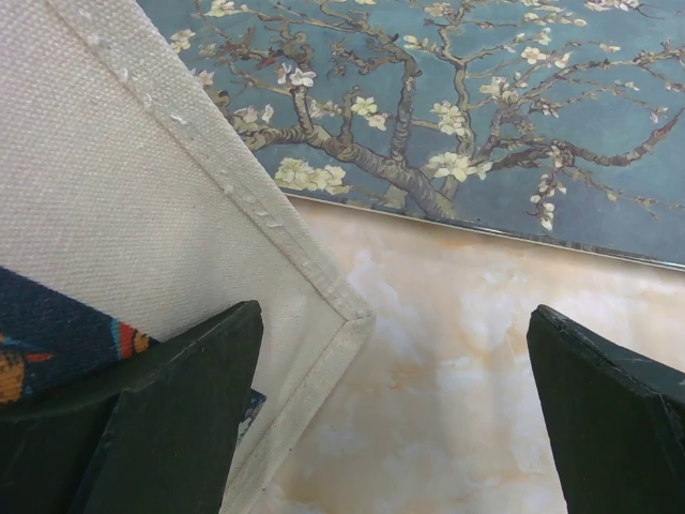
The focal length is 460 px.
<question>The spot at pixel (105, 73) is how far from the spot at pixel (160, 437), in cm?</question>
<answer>Roughly 6.8 cm.</answer>
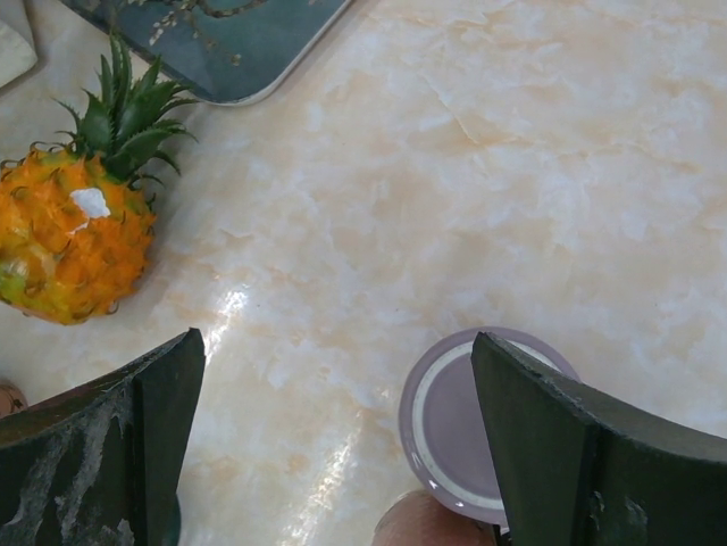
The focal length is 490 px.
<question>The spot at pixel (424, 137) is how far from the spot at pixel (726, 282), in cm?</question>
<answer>Roughly 20.5 cm.</answer>
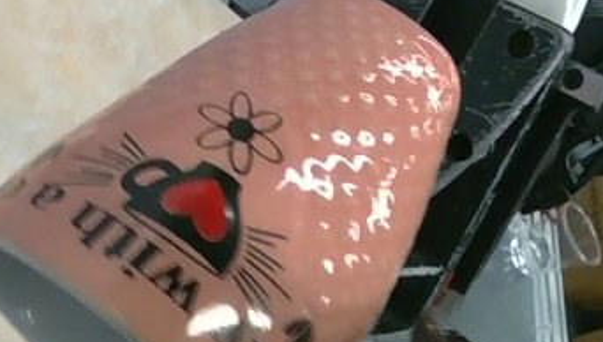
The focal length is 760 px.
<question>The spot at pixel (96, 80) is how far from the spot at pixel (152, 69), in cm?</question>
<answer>Roughly 6.7 cm.</answer>
